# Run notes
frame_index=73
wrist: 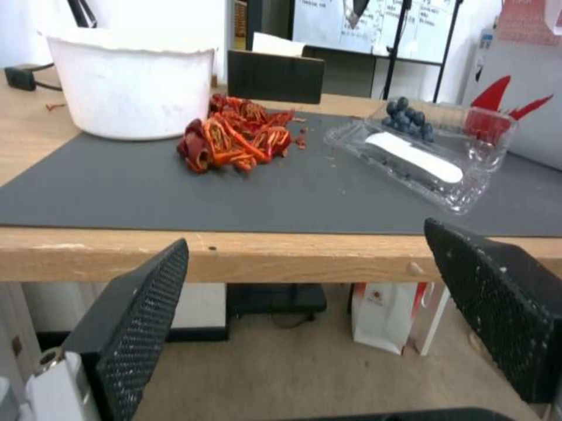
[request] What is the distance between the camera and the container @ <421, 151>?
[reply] 37.7 cm.
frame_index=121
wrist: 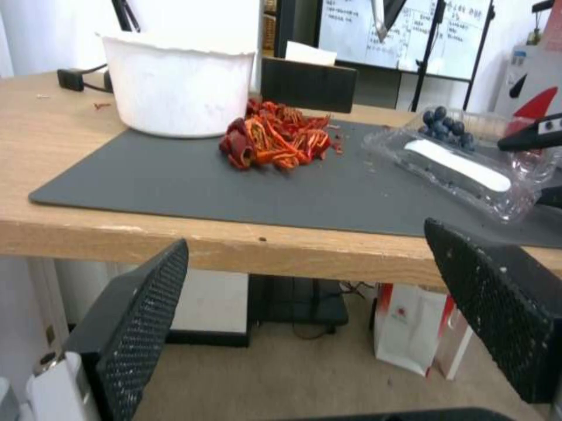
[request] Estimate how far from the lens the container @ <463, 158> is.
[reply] 36.8 cm.
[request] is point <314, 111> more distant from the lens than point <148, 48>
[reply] Yes.
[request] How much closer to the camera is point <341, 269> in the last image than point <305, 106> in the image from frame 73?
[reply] 45.5 cm.
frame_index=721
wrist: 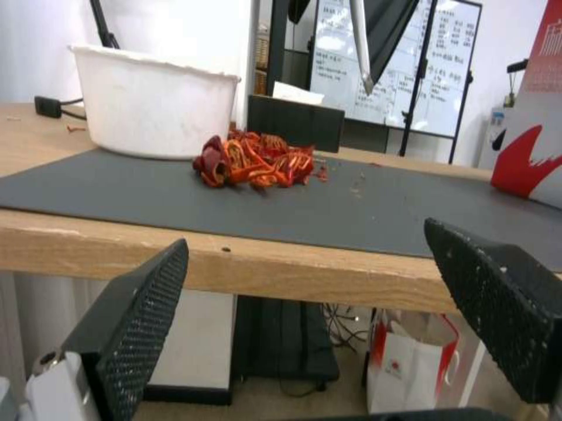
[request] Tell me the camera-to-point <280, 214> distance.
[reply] 25.2 cm.
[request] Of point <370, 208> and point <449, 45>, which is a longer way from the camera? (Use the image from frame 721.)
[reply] Point <449, 45>.
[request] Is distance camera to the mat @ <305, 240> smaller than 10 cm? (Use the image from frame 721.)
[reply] No.
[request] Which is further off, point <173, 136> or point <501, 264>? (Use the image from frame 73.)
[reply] Point <173, 136>.
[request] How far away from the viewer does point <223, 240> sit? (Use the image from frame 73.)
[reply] 22.9 cm.
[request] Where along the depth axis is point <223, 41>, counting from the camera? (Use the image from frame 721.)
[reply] 76.9 cm.
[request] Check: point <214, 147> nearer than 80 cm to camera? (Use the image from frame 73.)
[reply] Yes.
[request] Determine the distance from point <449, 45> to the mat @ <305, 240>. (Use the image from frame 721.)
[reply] 292.7 cm.
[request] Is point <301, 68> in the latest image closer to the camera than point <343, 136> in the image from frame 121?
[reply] No.
